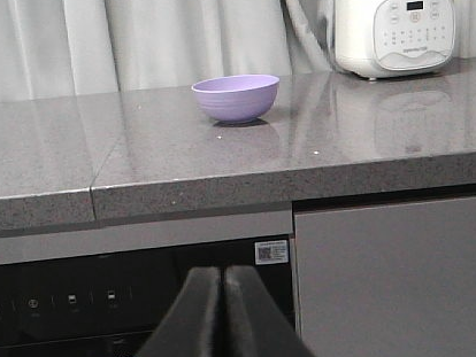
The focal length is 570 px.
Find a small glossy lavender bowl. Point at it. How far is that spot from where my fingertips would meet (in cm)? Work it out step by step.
Where the fingertips would meet: pixel (225, 309), depth ≈ 12.0 cm
Small glossy lavender bowl: pixel (236, 99), depth ≈ 82.4 cm
Ahead = object depth - fingertip depth = 82.4 - 12.0 = 70.4 cm
Right of the fingertips ≈ 1.6 cm
Down from the fingertips ≈ -12.6 cm
Total distance = sqrt(ahead^2 + right^2 + down^2) = sqrt(70.4^2 + 1.6^2 + (-12.6)^2) = 71.5 cm
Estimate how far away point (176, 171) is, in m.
0.68
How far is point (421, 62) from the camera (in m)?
1.06
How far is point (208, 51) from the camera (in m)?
1.26
